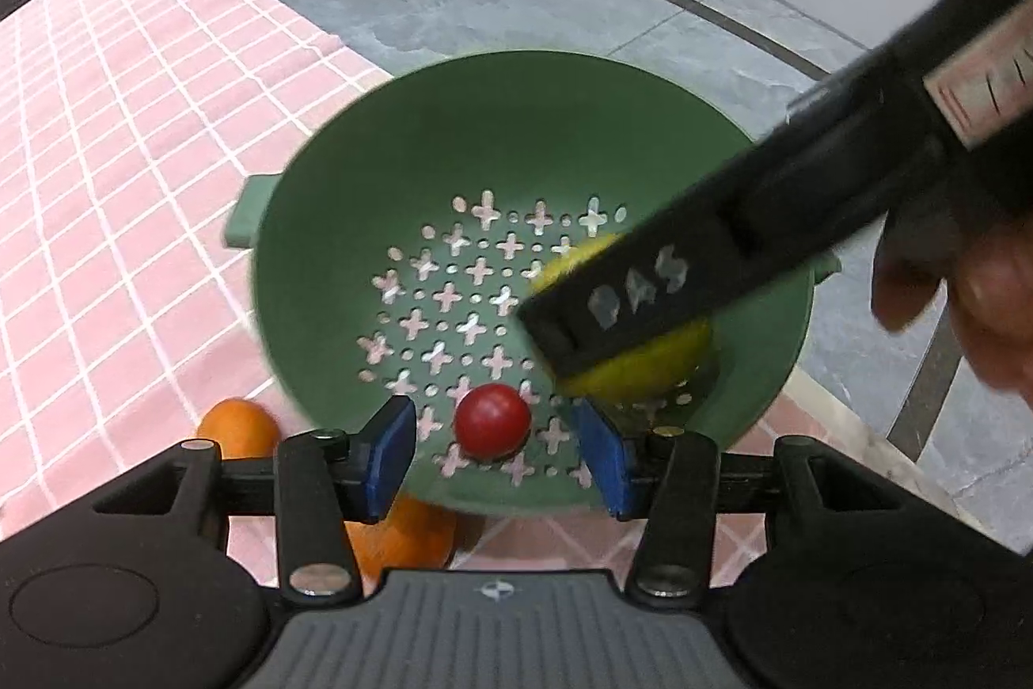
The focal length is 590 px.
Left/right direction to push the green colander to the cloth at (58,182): left.
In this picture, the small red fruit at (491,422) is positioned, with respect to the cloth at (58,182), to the right.
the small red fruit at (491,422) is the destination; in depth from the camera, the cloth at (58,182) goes closer
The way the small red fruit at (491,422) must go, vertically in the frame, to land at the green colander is up.
